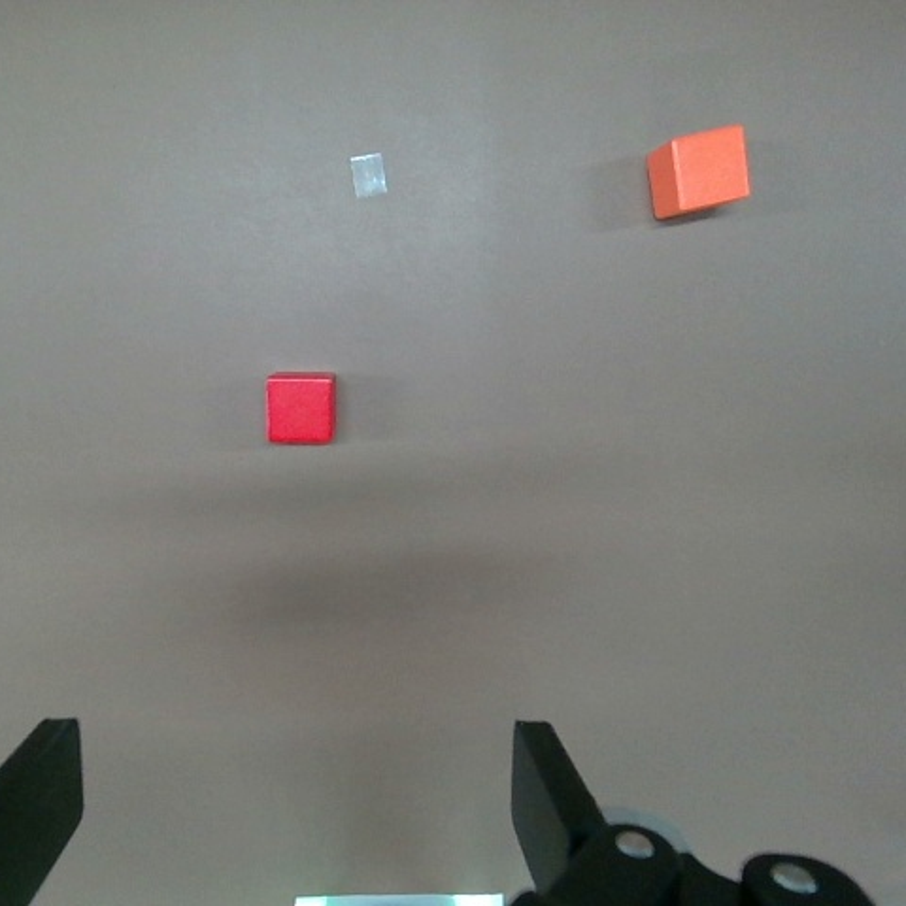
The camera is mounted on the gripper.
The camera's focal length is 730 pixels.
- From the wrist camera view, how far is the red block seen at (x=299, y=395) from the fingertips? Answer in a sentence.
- The distance separating the red block seen at (x=299, y=395) from the fingertips is 39.4 centimeters.
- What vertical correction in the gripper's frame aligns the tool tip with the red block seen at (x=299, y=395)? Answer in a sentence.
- The up/down offset of the red block seen at (x=299, y=395) from the tool axis, in gripper coordinates, is 7.7 centimeters up.
